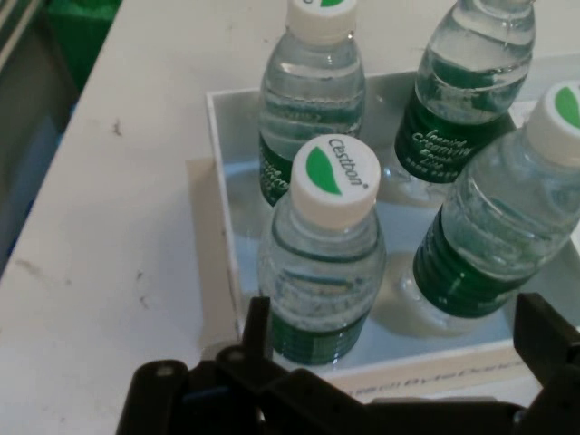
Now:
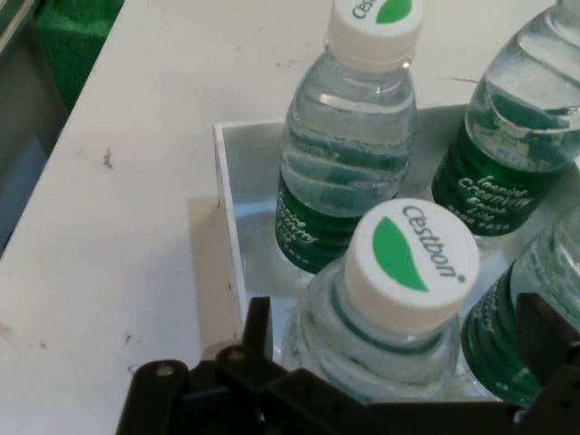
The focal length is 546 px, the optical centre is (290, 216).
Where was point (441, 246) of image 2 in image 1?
[354, 165]
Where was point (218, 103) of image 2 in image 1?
[213, 77]
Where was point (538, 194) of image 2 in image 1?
[478, 144]
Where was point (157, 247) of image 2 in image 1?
[161, 202]
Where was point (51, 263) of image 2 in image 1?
[72, 216]
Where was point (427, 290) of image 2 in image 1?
[341, 194]
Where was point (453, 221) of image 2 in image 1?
[365, 149]
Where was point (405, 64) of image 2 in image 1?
[349, 36]
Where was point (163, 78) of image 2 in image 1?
[163, 56]
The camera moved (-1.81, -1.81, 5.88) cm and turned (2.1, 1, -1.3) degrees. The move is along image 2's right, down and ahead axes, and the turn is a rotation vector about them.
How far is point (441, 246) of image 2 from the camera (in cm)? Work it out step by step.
Match in image 1: (354, 165)
Lens distortion: small
Corrected for the turn = (354, 165) rotated by (-2.1, -1, 1.3) degrees = (345, 187)
Shift in x = 345 − 441 = -96 px
Pixels from centre = 345 − 290 = 55 px
Depth = (focal length × move right − pixels from centre × move ahead) / shift = (546 × (-1.81) − 55 × 5.88) / (-96) = (-988.26 − 323.4) / (-96) = -1311.66 / (-96) = 13.7 cm
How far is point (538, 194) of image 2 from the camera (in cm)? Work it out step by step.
Match in image 1: (478, 144)
Lens distortion: small
Corrected for the turn = (478, 144) rotated by (-2.1, -1, 1.3) degrees = (468, 169)
Shift in x = 468 − 538 = -70 px
Pixels from centre = 468 − 290 = 178 px
Depth = (focal length × move right − pixels from centre × move ahead) / shift = (546 × (-1.81) − 178 × 5.88) / (-70) = (-988.26 − 1046.64) / (-70) = -2034.9 / (-70) = 29.1 cm
